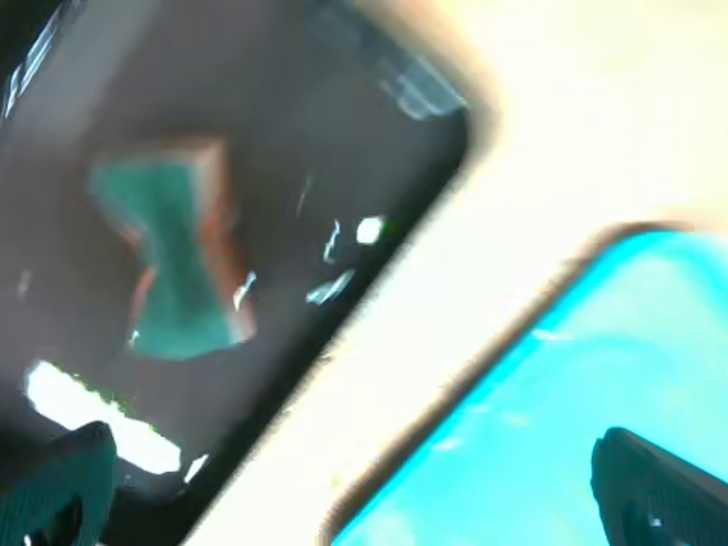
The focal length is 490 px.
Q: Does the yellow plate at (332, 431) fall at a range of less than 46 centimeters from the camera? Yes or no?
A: I don't see a yellow plate.
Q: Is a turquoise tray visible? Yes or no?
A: Yes.
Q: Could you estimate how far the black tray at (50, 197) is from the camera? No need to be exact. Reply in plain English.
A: It's about 23 centimeters away.
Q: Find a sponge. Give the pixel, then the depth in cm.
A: (173, 260), 23 centimeters
